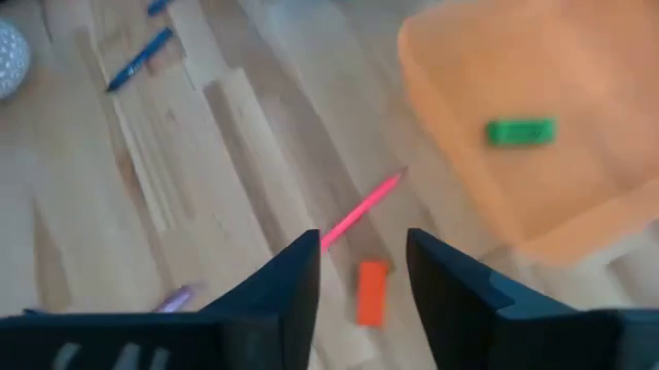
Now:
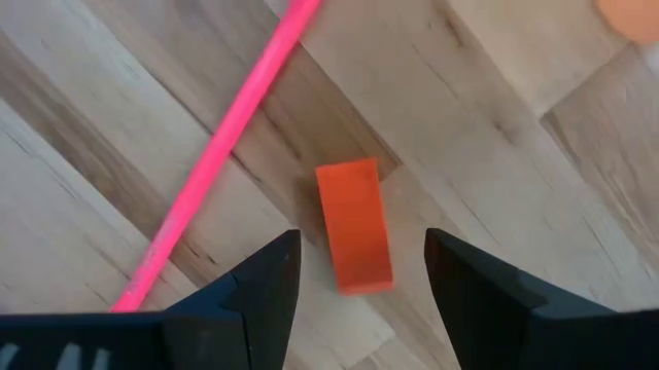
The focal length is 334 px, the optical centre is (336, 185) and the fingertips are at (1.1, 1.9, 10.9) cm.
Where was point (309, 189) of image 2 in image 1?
[355, 271]
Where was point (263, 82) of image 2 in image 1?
[349, 222]
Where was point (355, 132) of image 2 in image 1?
[380, 249]
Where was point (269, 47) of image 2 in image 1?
[356, 208]
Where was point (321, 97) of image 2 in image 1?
[370, 233]
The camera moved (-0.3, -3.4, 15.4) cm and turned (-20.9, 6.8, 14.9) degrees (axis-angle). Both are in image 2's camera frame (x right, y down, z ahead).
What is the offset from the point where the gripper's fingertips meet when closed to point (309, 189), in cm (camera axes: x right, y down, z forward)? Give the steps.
Match in image 1: (355, 271)
Lens distortion: small
With the camera's turn undone = (355, 271) rotated by (20.9, -6.8, -14.9) degrees = (321, 146)
Parallax in y = 146 - 189 = -43 px
Pixels from centre = 146 - 185 = -39 px
Depth = (focal length × move down - pixels from centre × move ahead) / parallax = (334 × (-3.4) - (-39) × 15.4) / (-43) = (-1135.6 - (-600.6)) / (-43) = -535 / (-43) = 12.4 cm
Right of the camera = (x - centre x) × depth / focal length = (309 - 336) × 12.4 / 334 = -1.0 cm
Down from the camera = (y - centre y) × depth / focal length = (189 - 185) × 12.4 / 334 = 0.1 cm
Offset = (right, down, depth) - fingertips = (-1.0, 0.1, 12.4) - (1.1, 1.9, 10.9) = (-2.1, -1.8, 1.5) cm
Between the fingers? no
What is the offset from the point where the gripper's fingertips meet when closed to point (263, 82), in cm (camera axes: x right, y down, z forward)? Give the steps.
Match in image 1: (349, 222)
Lens distortion: small
With the camera's turn undone = (349, 222) rotated by (20.9, -6.8, -14.9) degrees = (302, 100)
Parallax in x = 302 - 263 = 39 px
Pixels from centre = 302 - 336 = -34 px
Depth = (focal length × move right - pixels from centre × move ahead) / parallax = (334 × (-0.3) - (-34) × 15.4) / 39 = (-100.2 - (-523.6)) / 39 = 423.4 / 39 = 10.9 cm
Right of the camera = (x - centre x) × depth / focal length = (263 - 336) × 10.9 / 334 = -2.4 cm
Down from the camera = (y - centre y) × depth / focal length = (82 - 185) × 10.9 / 334 = -3.4 cm
Offset = (right, down, depth) - fingertips = (-2.4, -3.4, 10.9) - (1.1, 1.9, 10.9) = (-3.5, -5.3, 0.0) cm
Between the fingers? no
